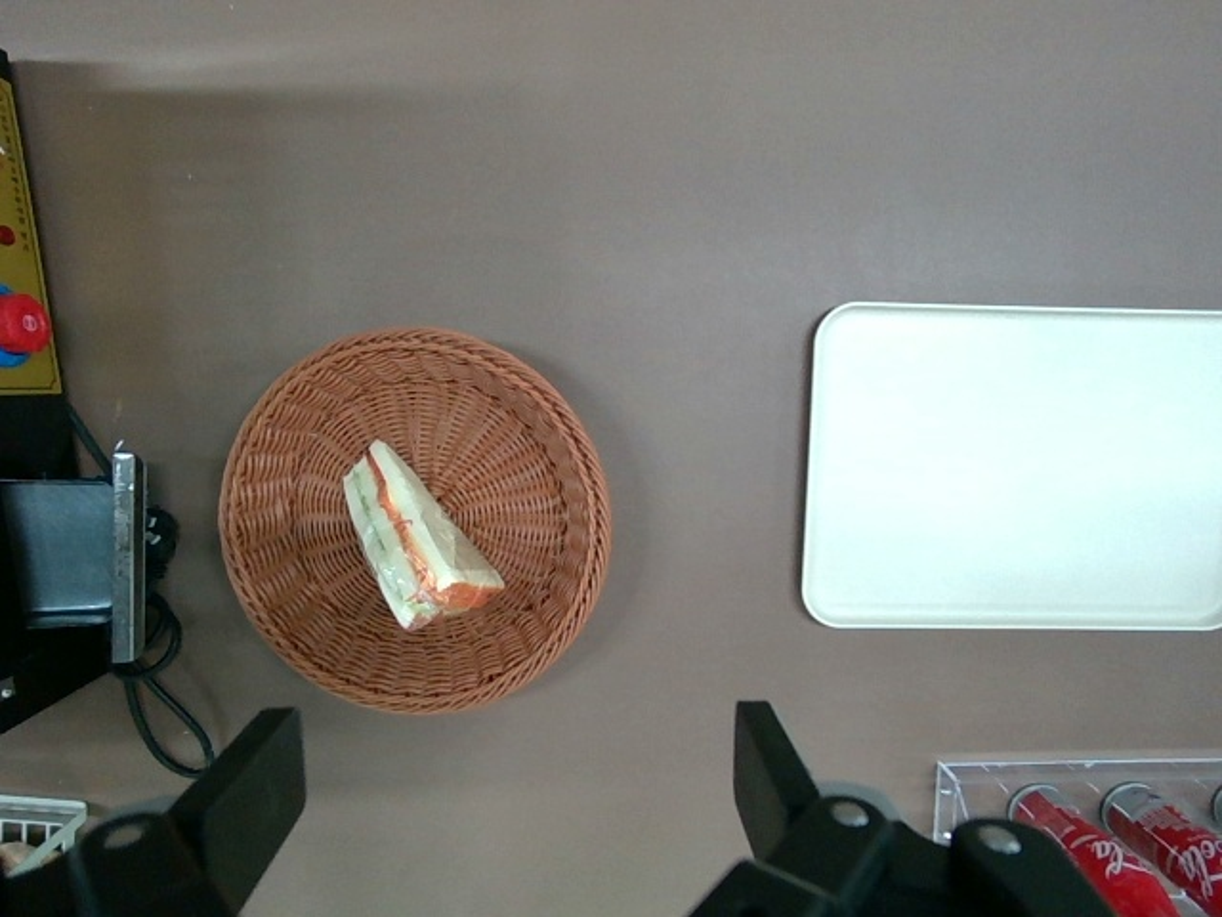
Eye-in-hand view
width of the round reddish-brown wicker basket?
29.0 cm

If I'm looking through this camera, how far away is the cream tray?
60.7 cm

From the cream tray at pixel (1011, 469), how far is the sandwich at pixel (411, 541)?
47.8 cm

